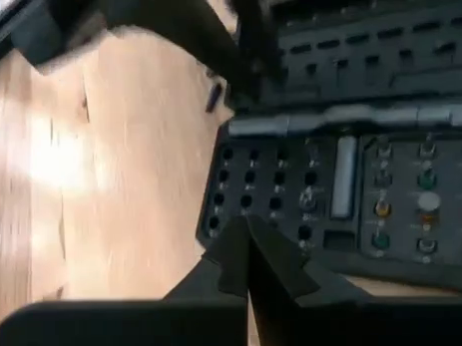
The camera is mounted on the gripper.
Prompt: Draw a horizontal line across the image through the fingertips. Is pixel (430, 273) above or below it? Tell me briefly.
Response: In the image, pixel (430, 273) is below the fingertips.

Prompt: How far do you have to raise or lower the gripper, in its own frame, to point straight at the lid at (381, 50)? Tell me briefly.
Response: It's 2.4 inches up.

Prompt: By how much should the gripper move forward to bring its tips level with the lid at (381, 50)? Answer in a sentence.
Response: Ignoring sideways offset, the lid at (381, 50) is ahead of the fingertips along the tool axis by 4.3 inches.

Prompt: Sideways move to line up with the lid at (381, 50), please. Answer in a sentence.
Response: Laterally, the lid at (381, 50) lies away from the gripper tips by 3.4 inches to the right.

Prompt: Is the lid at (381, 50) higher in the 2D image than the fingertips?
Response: Yes.

